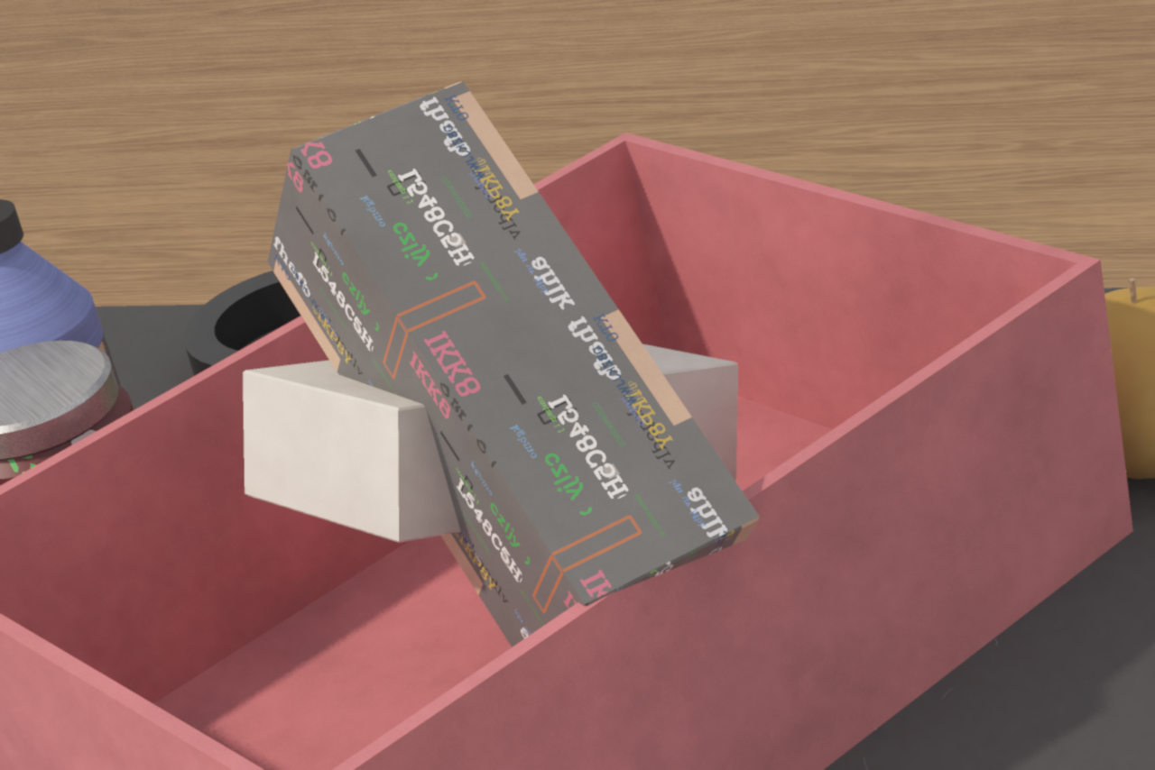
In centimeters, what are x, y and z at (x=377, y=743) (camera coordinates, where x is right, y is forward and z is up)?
(-6.1, 84.4, -10.9)

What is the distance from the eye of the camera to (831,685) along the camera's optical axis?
97.7cm

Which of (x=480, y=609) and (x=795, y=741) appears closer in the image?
(x=795, y=741)

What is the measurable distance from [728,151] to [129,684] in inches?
75.57

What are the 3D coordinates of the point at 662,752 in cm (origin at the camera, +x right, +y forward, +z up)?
(2.8, 92.6, -12.3)

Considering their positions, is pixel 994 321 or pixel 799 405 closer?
pixel 994 321

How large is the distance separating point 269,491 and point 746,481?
24.5 centimetres

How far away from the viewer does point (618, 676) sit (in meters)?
0.903

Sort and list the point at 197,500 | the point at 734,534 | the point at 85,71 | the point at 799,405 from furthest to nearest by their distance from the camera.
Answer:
the point at 85,71 → the point at 799,405 → the point at 197,500 → the point at 734,534

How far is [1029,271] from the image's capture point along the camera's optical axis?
1044 mm

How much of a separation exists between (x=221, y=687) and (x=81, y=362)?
5.53 inches

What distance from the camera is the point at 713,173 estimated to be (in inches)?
45.74

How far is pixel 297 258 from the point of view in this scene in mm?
983

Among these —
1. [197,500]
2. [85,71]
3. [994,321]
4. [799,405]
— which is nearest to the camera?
[994,321]

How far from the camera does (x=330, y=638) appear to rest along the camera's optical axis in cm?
111.8

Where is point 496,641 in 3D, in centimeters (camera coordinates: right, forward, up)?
(-3.2, 109.3, -10.1)

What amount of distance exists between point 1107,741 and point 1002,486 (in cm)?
10.3

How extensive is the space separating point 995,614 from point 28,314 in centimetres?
41.7

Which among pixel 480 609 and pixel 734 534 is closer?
pixel 734 534

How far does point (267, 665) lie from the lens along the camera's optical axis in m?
1.110

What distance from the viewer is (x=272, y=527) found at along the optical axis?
3.677 ft

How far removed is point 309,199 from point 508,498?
5.12 inches

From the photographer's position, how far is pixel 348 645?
1111 mm
